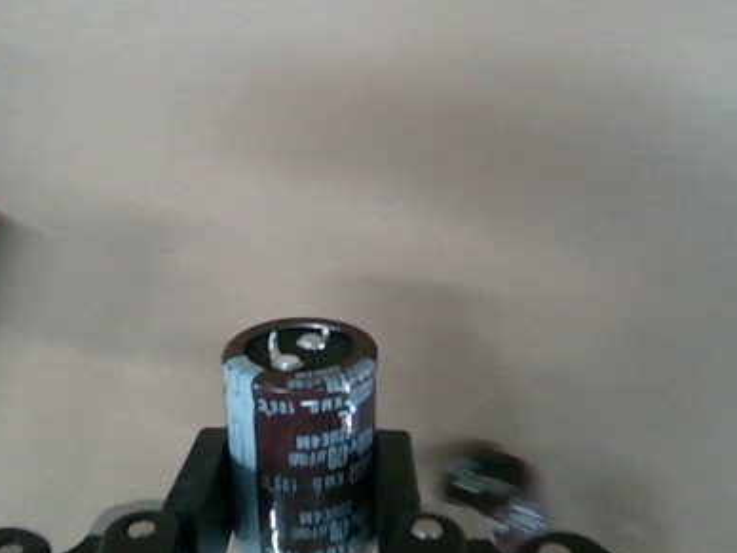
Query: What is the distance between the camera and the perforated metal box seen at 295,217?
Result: Not in this picture
Query: the depth at the capacitor seen at 301,455?
Result: About 139 millimeters
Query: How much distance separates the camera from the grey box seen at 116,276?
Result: Not found
